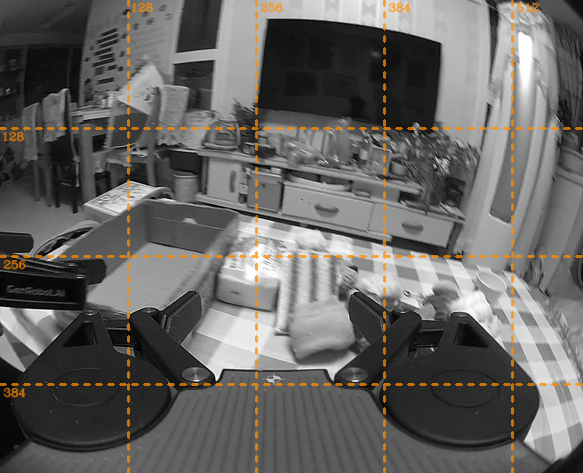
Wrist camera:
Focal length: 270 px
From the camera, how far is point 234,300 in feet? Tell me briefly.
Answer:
About 1.1 ft from the camera.
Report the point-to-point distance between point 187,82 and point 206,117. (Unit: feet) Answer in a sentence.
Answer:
I get 1.3 ft.
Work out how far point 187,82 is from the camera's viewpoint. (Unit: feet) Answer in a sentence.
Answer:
I'd say 5.9 ft.
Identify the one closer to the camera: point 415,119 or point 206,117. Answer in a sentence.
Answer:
Point 415,119 is closest.
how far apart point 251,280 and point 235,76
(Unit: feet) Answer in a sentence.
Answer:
That's roughly 5.8 ft.
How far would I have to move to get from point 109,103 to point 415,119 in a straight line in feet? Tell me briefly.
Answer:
Estimated: 6.3 ft.
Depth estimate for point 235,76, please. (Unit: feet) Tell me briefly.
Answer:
5.5 ft, roughly.
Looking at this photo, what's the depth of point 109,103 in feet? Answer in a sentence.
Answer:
I'd say 4.5 ft.
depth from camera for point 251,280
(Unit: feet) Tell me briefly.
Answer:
1.1 ft.
